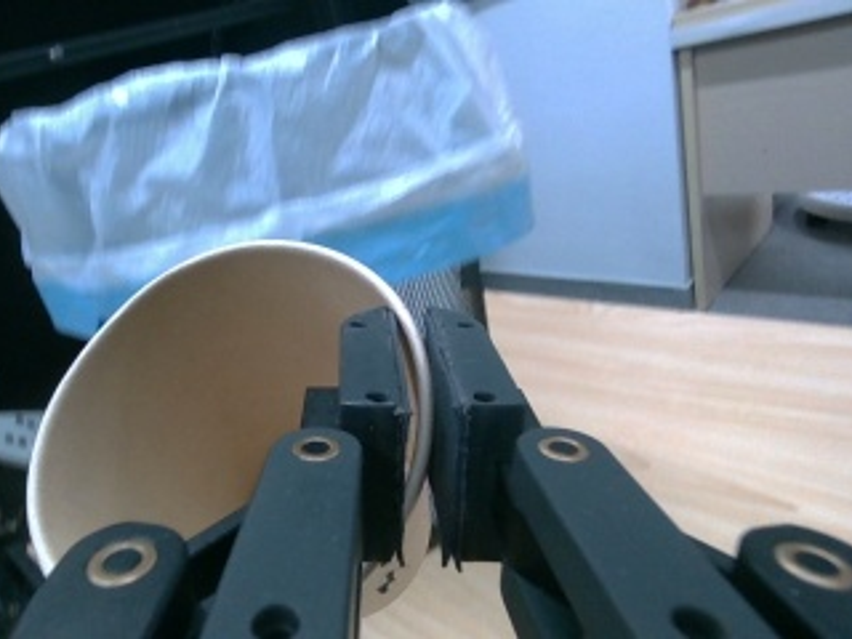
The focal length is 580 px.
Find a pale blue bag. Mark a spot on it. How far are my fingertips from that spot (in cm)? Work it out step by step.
Where the fingertips would meet: at (404, 353), depth: about 11.2 cm
Pale blue bag: at (262, 161), depth: about 19.8 cm
Forward = object depth - fingertip depth = 19.8 - 11.2 = 8.6 cm
Right of the fingertips: about -4.2 cm
Down from the fingertips: about -6.1 cm
Distance = sqrt(forward^2 + right^2 + down^2) = sqrt(8.6^2 + (-4.2)^2 + (-6.1)^2) = 11.3 cm
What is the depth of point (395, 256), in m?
0.211
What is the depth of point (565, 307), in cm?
54.5
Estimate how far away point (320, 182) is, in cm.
20.1
